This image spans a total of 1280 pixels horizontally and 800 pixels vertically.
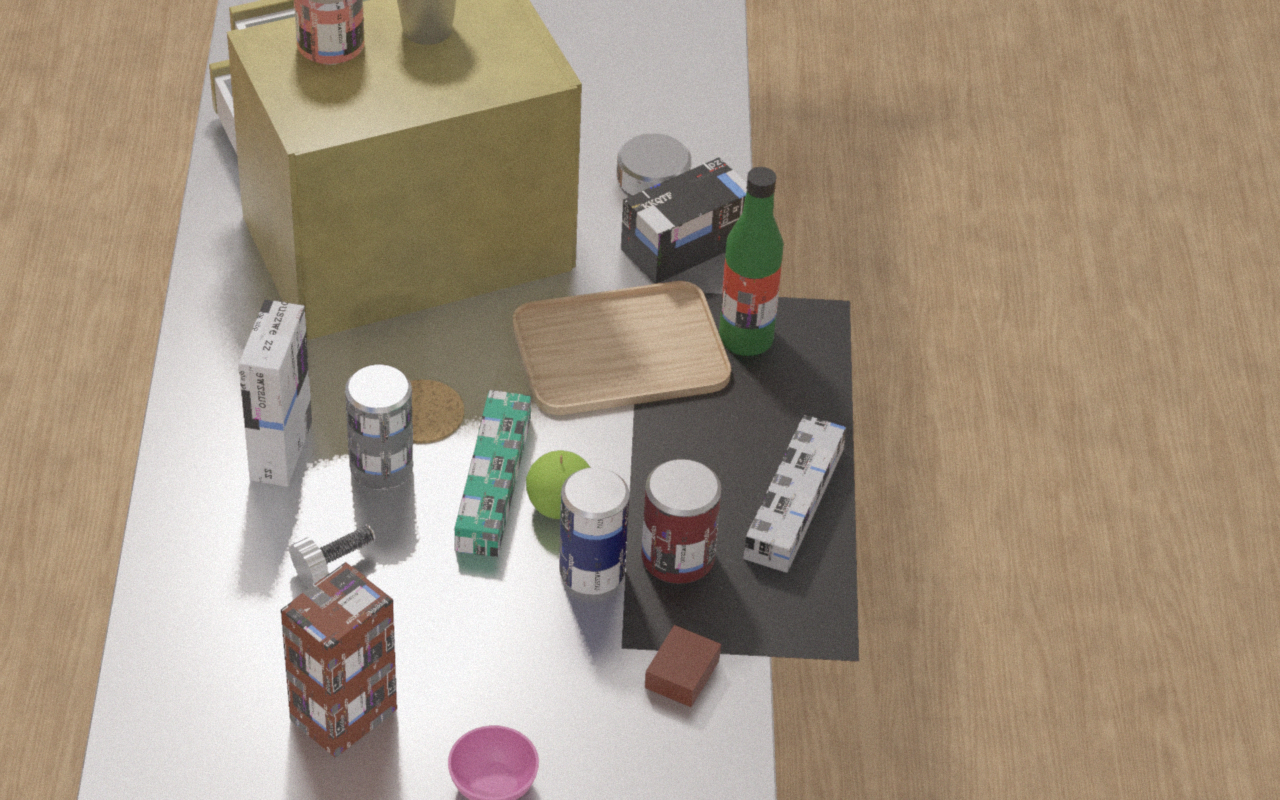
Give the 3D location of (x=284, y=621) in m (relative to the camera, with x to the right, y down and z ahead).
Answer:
(-0.321, 0.200, 2.460)

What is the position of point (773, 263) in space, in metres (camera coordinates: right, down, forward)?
(0.139, -0.143, 2.843)

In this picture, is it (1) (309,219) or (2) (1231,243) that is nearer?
(1) (309,219)

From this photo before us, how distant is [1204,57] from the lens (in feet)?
14.51

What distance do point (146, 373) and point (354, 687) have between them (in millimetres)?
1436

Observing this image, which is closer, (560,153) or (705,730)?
(705,730)

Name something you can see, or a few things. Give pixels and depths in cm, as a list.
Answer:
- box [275,392]: 267.6 cm
- tray [620,347]: 292.9 cm

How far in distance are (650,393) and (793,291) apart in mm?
1163

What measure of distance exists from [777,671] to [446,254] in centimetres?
87.1

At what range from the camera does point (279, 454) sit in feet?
8.99

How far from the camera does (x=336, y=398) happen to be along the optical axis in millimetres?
2864

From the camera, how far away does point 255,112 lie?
283.2 centimetres

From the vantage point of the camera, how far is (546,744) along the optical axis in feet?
8.41

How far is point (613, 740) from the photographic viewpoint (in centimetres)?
257.1

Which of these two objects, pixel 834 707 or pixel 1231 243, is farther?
pixel 1231 243

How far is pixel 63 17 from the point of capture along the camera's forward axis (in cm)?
437.4

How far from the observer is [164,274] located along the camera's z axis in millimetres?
3974

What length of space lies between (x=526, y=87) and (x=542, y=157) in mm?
87
